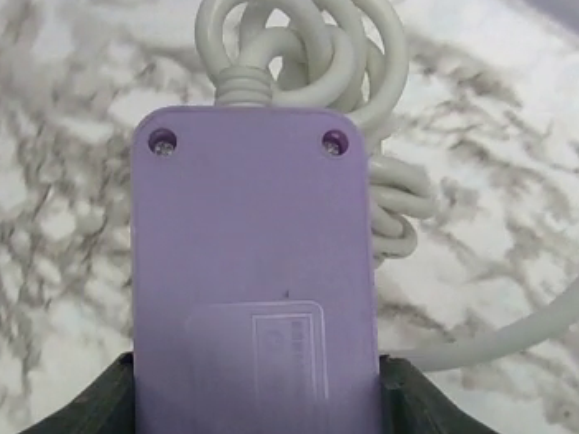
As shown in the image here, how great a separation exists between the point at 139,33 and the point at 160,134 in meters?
0.377

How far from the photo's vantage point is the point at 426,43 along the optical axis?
0.470 metres

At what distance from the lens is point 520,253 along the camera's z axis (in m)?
0.380

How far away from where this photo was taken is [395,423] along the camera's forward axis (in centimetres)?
11.4

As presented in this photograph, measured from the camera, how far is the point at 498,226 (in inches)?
15.34

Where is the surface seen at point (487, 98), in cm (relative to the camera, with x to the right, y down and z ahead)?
(13.3, -7.9, 44.2)

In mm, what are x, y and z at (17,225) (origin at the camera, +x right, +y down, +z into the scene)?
(-168, 6, 402)

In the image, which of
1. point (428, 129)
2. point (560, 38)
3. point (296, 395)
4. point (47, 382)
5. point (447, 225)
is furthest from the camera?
point (560, 38)

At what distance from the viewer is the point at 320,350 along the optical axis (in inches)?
4.95

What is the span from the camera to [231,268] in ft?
0.419

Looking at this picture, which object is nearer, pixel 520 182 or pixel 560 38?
pixel 520 182

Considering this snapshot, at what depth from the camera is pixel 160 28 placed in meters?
0.486

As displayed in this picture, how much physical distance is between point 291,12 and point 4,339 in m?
0.287

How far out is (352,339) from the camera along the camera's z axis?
12.7 cm

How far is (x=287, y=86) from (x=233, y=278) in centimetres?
6.1

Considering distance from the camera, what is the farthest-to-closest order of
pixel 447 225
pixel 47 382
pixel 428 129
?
1. pixel 428 129
2. pixel 447 225
3. pixel 47 382

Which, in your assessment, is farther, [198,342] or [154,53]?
[154,53]

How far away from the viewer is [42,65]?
47.1cm

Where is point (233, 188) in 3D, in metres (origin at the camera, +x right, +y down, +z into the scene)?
(-0.011, -0.005, 0.132)

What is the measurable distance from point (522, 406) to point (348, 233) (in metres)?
0.248

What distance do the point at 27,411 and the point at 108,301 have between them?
7.4cm

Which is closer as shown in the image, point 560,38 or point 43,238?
point 43,238
